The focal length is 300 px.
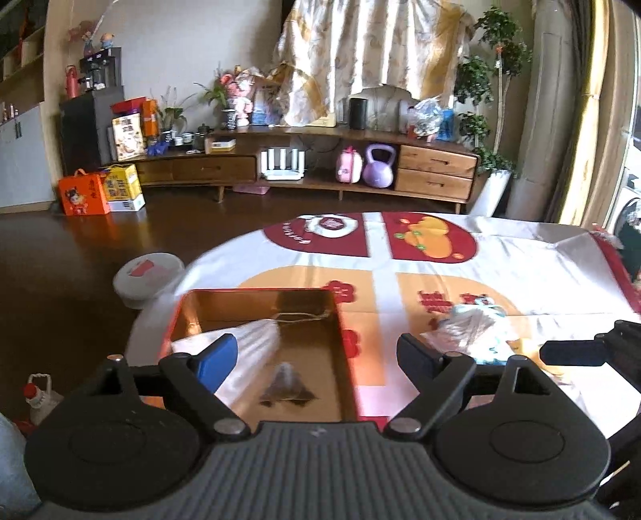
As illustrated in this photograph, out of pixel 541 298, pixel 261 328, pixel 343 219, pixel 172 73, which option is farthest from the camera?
pixel 172 73

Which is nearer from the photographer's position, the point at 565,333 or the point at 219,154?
the point at 565,333

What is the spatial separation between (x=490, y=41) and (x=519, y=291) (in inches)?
69.92

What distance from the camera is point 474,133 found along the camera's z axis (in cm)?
160.4

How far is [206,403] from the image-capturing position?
0.07 metres

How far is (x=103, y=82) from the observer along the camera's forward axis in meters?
1.49

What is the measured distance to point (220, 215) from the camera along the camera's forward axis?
5.651ft

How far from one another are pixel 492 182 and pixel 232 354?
6.509ft

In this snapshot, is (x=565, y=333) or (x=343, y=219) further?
(x=343, y=219)

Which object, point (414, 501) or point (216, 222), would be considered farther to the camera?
point (216, 222)

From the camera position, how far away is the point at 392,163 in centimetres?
167.9

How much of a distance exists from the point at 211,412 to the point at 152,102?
7.700 feet

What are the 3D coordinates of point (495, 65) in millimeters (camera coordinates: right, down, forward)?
(1100, -1246, 1298)

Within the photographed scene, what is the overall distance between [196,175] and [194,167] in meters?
0.06

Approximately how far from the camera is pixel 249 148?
1.75 metres

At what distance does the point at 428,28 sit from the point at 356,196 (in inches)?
49.92

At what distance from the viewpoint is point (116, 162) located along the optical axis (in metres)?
1.66

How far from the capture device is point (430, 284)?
1.520 ft

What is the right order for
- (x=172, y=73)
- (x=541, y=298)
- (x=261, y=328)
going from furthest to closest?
(x=172, y=73), (x=541, y=298), (x=261, y=328)

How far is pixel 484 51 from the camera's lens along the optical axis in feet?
4.33

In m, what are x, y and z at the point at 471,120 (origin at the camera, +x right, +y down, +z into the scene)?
(0.995, -0.948, 1.593)

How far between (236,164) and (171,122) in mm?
723

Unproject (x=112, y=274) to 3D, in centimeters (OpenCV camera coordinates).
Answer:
(-101.3, 3.9, 123.4)
